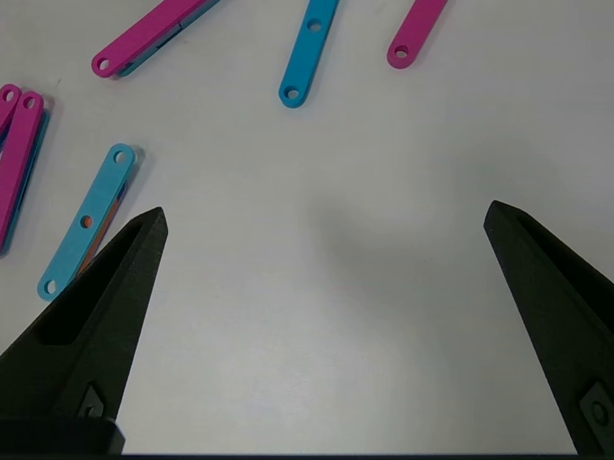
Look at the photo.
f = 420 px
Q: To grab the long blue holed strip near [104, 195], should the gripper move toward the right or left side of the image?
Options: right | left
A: left
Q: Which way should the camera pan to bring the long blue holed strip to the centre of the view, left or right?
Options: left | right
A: left
